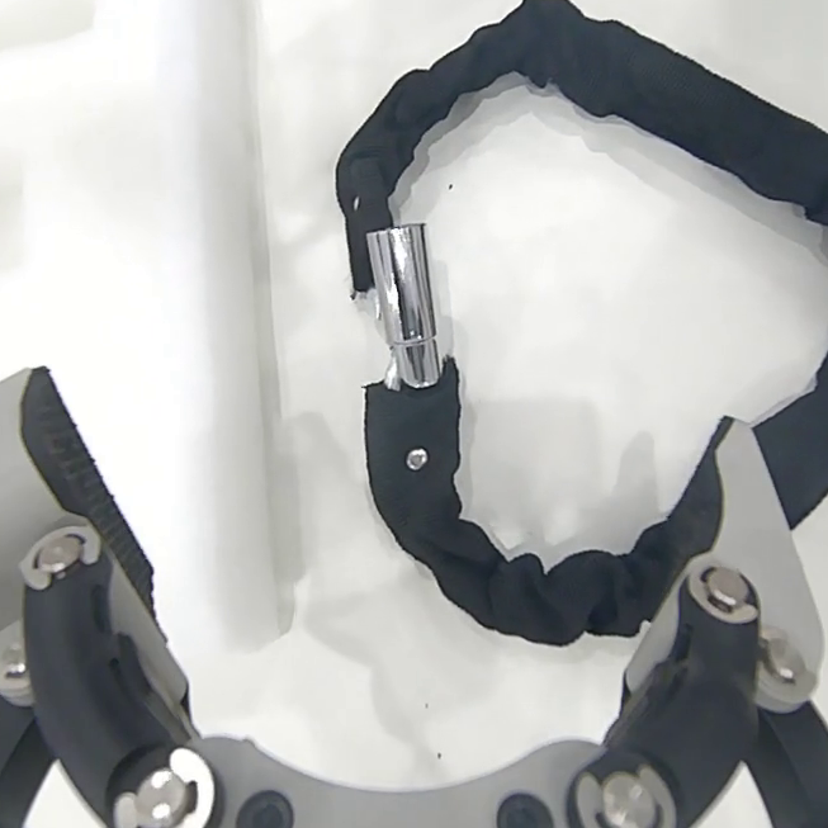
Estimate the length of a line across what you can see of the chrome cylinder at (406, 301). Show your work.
Physical span ≈ 5.0 cm
Edges: (394, 226), (421, 387)
Span in pixels = √((421 − 394)² + (387 − 226)²) = 163 px
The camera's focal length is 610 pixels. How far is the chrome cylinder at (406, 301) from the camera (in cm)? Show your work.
Distance from the camera = focal length × physical span ÷ span in pixels = 610 × 5.0 ÷ 163 = 18.7 cm
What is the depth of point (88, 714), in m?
0.07
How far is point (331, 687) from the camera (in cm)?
19.9
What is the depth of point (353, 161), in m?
0.22
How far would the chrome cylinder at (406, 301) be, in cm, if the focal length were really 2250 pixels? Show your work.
Distance from the camera = focal length × physical span ÷ span in pixels = 2250 × 5.0 ÷ 163 = 69.0 cm
